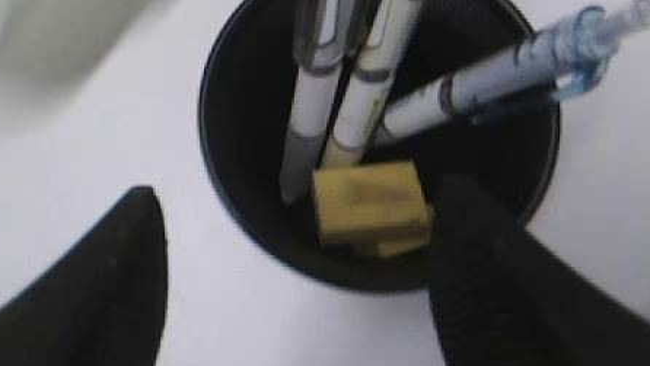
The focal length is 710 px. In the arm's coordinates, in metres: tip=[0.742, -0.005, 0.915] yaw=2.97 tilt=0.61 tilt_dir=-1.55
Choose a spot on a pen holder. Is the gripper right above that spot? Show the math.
Pen holder: pixel (470, 19)
Spot straight below the gripper: (330, 228)
Gap right in the picture ≈ 0.038 m
Gap up in the picture ≈ 0.052 m
Picture right, in the arm's axes = (cos(yaw), sin(yaw)) = (cos(2.97), sin(2.97)) = (-0.985, 0.171)
Picture up, in the arm's axes = (-sin(yaw), cos(yaw)) = (-0.171, -0.985)
Move = gap right × picture right + gap up × picture up = 0.038 × (-0.985, 0.171) + 0.052 × (-0.171, -0.985) = (-0.046, -0.045) m
Target = tip + move = (0.742, -0.005) + (-0.046, -0.045) = (0.696, -0.050) m
Length of the move = √((-0.046)² + (-0.045)²) = 0.064 m
Lined up (within 0.02 m)? 0.064 ≥ 0.02, so no
